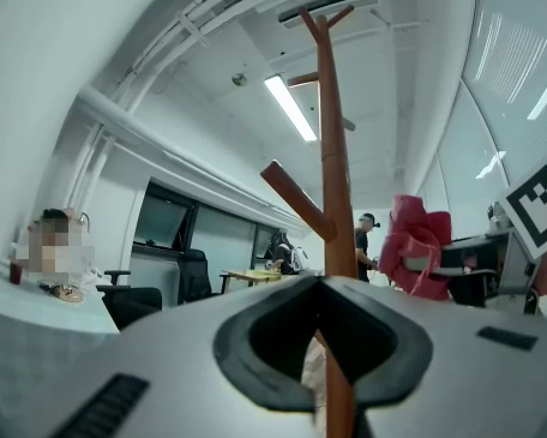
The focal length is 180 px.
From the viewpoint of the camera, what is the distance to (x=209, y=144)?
9.116ft

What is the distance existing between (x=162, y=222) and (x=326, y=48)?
3274mm

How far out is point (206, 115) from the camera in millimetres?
2671

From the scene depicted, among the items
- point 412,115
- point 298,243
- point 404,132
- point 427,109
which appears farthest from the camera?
point 298,243

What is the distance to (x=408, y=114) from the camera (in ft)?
7.297

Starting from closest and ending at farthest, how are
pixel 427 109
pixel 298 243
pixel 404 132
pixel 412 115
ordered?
1. pixel 427 109
2. pixel 412 115
3. pixel 404 132
4. pixel 298 243

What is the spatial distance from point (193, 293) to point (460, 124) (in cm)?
377.6

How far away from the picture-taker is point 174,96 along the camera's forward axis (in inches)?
84.98

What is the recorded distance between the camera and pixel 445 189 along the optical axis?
1.656 meters

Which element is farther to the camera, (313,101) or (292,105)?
(313,101)

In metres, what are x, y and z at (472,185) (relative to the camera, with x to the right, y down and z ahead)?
(1.821, -0.253, 1.041)

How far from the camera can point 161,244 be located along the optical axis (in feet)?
9.652

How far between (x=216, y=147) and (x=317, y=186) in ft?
12.009

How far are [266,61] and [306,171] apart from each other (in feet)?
10.305

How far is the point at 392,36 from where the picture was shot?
1137 mm

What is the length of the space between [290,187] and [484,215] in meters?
1.913

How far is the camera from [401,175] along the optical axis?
418.1 cm

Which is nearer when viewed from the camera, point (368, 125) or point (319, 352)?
point (319, 352)

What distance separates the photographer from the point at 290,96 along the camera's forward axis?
1.873 m

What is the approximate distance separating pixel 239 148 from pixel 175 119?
1.318 metres

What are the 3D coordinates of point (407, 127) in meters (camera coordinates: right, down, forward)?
(2.451, -1.691, 2.510)

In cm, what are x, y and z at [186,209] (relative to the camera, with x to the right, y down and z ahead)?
(-153.2, -14.0, 319.3)

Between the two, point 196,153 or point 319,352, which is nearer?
point 319,352
